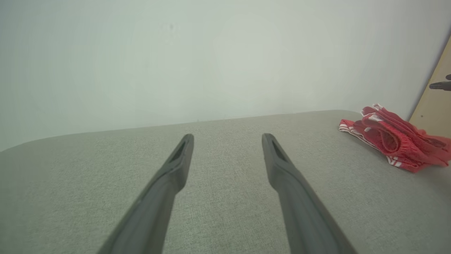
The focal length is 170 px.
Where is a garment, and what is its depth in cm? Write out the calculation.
Position in the image: (394, 141)
Opposite edges: (387, 158), (405, 120)
Span in pixels = sqrt((405 - 387)^2 + (158 - 120)^2) = 42 px
Actual span: about 8.1 cm
Depth = focal length * actual span / span in pixels = 170 * 8.1 / 42 = 32.8 cm
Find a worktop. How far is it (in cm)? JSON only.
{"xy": [70, 169], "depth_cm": 27.6}
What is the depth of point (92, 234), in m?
0.187
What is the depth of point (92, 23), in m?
0.447
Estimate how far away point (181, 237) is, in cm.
19.3
